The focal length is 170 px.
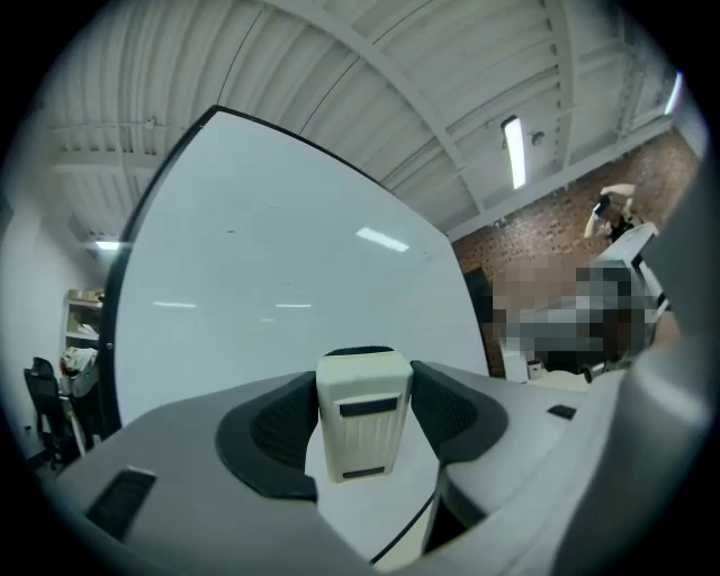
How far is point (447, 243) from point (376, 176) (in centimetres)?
131.9

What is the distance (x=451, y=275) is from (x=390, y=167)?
1.52 m

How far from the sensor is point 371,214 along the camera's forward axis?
15.63 inches

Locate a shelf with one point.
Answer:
[82,332]

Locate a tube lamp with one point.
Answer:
[516,152]

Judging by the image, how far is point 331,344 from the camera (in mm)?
209

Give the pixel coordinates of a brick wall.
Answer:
(539, 239)

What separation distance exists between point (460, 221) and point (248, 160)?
11.512 ft

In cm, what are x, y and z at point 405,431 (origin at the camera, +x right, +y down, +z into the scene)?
(7.6, 25.7, 24.0)

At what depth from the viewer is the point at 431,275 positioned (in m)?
0.54

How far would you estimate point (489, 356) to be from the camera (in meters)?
2.13

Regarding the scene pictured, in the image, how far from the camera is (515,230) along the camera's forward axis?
82.74 inches

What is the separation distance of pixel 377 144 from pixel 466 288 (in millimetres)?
1504

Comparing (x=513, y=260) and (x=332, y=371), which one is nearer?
(x=332, y=371)

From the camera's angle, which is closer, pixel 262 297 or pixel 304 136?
pixel 262 297

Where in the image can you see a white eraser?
(362,422)

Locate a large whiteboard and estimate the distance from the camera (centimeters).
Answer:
(282, 259), 20.0 centimeters

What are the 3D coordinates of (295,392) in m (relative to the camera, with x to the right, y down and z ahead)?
(-0.029, 0.046, 0.064)

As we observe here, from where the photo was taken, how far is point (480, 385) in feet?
0.18

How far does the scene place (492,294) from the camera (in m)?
1.83

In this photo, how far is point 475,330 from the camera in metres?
0.77

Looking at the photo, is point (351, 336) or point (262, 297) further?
point (351, 336)
